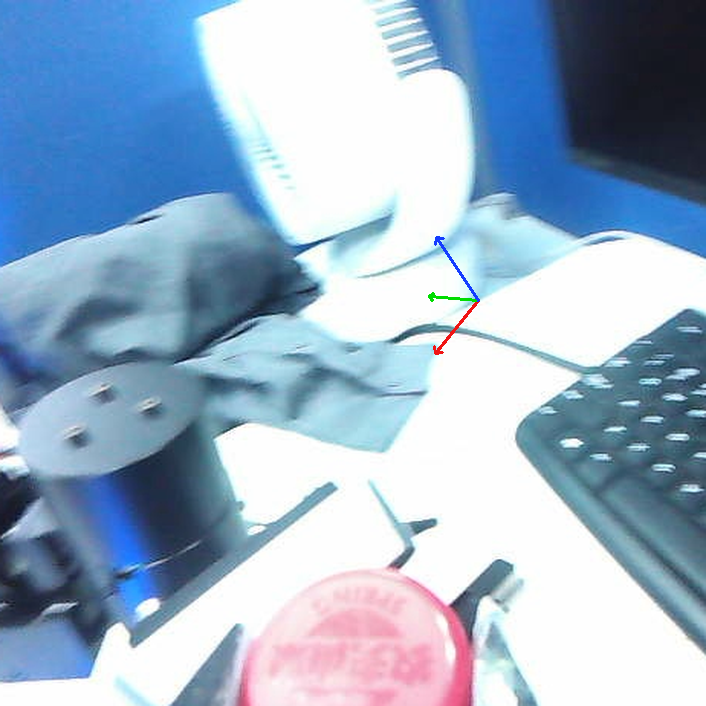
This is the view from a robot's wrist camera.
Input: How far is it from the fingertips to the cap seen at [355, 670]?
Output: 6 millimetres
